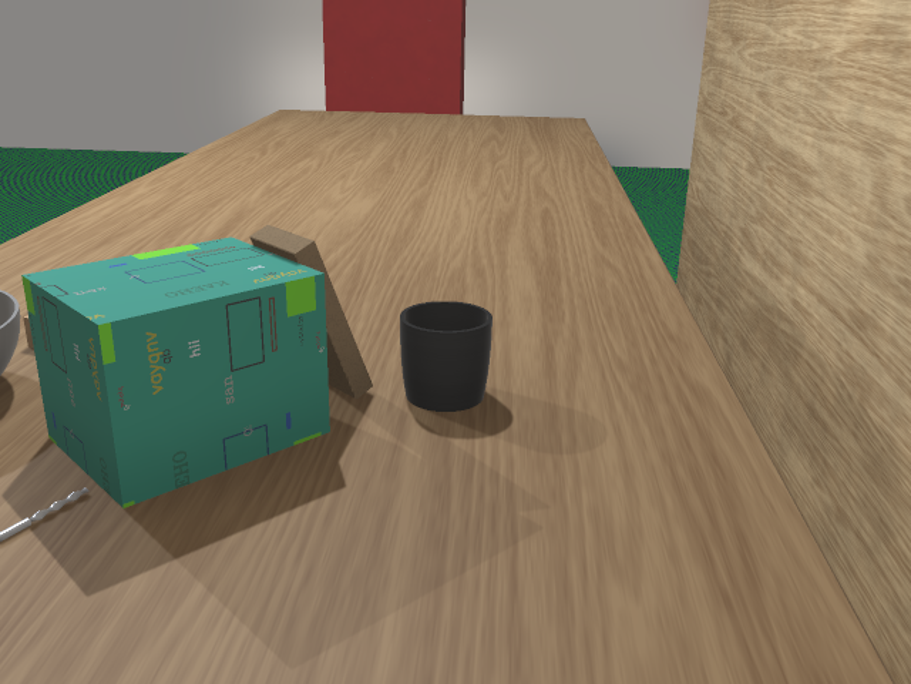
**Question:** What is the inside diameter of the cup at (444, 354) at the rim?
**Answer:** About 4 centimetres

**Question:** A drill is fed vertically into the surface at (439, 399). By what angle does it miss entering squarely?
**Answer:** About 82 degrees

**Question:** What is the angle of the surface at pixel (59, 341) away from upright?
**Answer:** About 0 degrees

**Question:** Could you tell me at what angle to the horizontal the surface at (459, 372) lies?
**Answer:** About 87 degrees

